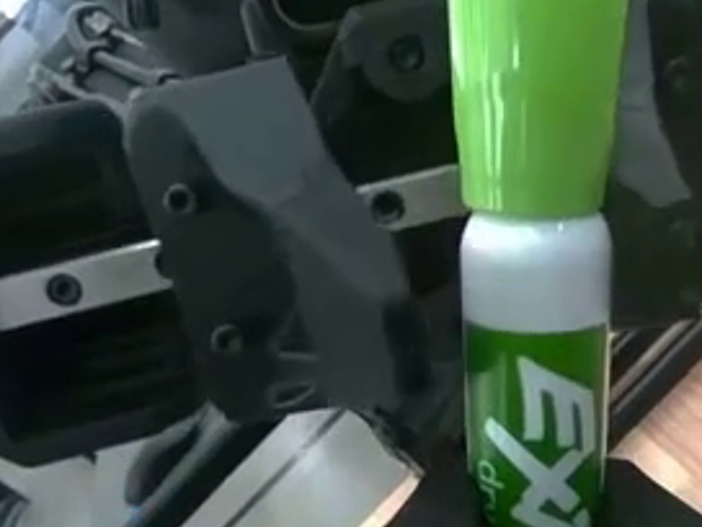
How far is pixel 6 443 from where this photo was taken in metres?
0.161

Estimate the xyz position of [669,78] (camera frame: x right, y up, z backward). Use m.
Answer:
(0.062, 0.036, -0.160)

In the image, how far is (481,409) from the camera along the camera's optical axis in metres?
0.091

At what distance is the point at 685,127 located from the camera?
0.161m

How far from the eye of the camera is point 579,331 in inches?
3.36

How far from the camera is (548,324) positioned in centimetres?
8.5

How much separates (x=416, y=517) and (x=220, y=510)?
3.265 m

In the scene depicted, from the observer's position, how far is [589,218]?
0.086 m

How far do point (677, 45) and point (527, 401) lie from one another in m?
0.103

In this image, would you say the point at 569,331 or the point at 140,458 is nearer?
the point at 569,331

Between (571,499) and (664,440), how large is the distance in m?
0.498

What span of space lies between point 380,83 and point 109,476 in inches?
42.49

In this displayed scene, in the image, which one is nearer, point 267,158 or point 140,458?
point 267,158

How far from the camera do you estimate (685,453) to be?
51.8 centimetres

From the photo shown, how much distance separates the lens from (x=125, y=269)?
6.03 inches

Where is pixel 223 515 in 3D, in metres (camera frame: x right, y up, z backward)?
(-0.469, -0.940, -3.124)

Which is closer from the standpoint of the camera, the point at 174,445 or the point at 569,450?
the point at 569,450

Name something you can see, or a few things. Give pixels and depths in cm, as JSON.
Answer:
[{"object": "green marker", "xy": [530, 368], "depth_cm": 8.6}]
